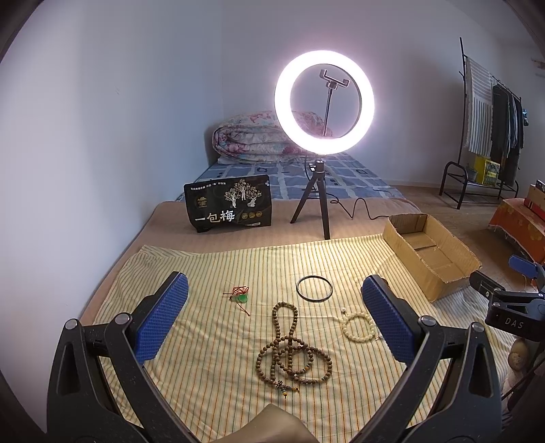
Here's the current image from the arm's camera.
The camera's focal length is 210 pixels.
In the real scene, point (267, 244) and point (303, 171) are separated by seven hundred ten millimetres, point to point.
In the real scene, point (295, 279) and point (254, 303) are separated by ninety-nine millimetres, point to point.
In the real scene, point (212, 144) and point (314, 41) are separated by one thousand two hundred twenty-three millimetres, point to point.
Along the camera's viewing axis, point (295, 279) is four hundred eight millimetres out.
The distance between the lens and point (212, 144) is one thousand three hundred fifteen millimetres.
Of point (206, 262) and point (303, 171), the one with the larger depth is point (303, 171).
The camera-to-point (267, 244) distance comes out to five hundred twenty-two millimetres.
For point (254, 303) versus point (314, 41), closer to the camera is point (254, 303).
